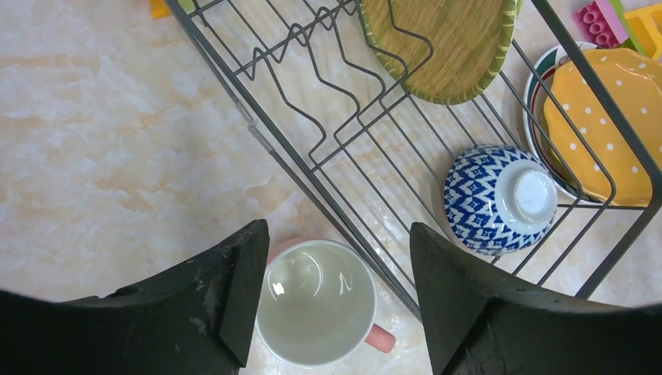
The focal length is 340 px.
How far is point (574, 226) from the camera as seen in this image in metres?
0.41

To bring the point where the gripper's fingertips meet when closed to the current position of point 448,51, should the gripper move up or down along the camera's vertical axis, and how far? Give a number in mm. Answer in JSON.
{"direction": "up", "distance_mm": 128}

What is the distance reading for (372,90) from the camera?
1.154ft

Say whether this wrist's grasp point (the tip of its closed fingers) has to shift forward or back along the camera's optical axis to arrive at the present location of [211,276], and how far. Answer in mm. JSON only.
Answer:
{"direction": "back", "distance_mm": 64}

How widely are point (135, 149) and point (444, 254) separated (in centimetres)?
28.3

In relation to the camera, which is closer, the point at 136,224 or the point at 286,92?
the point at 136,224

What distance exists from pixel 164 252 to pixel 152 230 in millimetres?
22

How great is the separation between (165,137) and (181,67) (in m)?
0.07

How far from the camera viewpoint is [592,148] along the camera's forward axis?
0.40 meters

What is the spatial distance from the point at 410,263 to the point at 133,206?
26.2 centimetres

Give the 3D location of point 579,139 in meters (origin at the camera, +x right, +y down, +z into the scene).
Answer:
(0.264, -0.052, 0.362)

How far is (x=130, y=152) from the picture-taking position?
0.29 m

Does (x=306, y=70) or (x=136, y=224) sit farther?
(x=306, y=70)

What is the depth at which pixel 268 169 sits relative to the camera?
1.044 feet

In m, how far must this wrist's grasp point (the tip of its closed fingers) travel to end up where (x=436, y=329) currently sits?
0.06

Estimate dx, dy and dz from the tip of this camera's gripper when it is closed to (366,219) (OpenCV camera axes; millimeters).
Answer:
(30, 13, 190)

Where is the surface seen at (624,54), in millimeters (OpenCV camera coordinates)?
(350, -162, 405)

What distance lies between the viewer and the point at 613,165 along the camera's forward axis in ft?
1.30

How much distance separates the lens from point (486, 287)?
79 millimetres

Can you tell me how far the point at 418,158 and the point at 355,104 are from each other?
0.09 meters

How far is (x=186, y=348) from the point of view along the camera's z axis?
7.0cm

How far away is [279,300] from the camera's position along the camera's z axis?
298mm

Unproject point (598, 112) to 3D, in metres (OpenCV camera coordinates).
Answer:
(0.313, -0.090, 0.398)

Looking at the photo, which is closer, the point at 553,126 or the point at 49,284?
the point at 49,284

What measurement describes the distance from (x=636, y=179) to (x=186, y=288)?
50.0 centimetres
